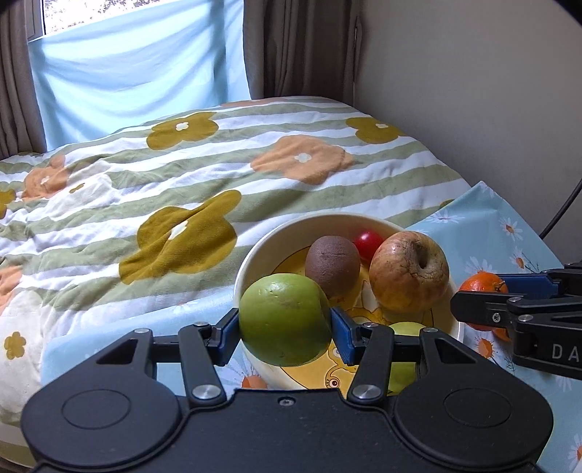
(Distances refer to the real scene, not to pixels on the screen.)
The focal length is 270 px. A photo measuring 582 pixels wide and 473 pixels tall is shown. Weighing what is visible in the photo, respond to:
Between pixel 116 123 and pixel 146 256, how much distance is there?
1.05 meters

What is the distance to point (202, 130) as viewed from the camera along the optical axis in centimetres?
84.1

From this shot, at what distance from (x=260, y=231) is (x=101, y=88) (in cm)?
120.8

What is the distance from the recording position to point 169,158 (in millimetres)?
747

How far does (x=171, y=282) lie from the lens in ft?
1.49

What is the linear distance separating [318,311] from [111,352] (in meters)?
0.09

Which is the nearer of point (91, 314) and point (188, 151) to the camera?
point (91, 314)

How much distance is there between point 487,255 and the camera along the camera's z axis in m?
0.29

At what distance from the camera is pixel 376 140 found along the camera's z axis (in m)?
0.85

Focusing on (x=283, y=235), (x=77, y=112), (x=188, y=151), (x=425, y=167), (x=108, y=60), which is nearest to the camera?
(x=283, y=235)

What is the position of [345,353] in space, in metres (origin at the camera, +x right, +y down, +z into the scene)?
(0.025, 0.042, 0.106)

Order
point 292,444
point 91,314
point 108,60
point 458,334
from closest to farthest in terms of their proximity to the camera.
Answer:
1. point 292,444
2. point 458,334
3. point 91,314
4. point 108,60

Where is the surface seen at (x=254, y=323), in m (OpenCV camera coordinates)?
(-0.015, 0.033, 0.123)

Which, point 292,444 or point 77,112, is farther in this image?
point 77,112

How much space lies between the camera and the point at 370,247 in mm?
263

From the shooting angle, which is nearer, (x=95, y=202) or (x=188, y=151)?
(x=95, y=202)

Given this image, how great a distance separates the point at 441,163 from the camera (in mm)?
738

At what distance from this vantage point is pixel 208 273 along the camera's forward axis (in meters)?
0.48

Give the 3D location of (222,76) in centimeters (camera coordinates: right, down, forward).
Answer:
(-33.8, -92.8, 118.8)

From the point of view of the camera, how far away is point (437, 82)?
2.550 feet

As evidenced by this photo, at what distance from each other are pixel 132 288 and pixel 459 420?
0.51 metres

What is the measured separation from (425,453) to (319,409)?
2.8cm

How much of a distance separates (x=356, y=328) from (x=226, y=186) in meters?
0.62
